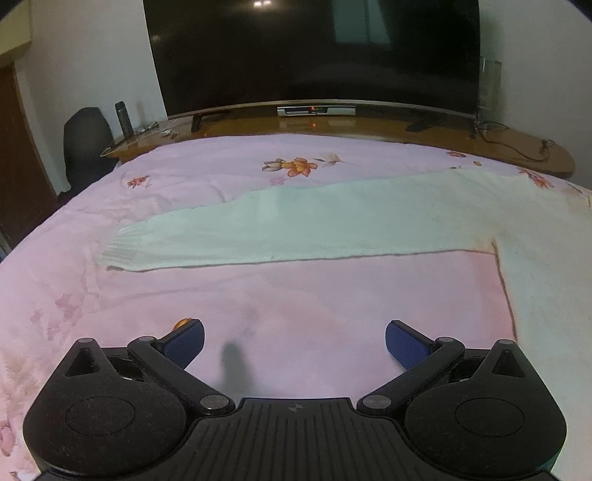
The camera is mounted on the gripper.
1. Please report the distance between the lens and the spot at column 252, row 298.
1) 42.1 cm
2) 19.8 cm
2
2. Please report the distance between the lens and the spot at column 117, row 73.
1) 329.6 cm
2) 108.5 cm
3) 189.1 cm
2
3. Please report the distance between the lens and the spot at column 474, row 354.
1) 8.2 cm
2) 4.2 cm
1
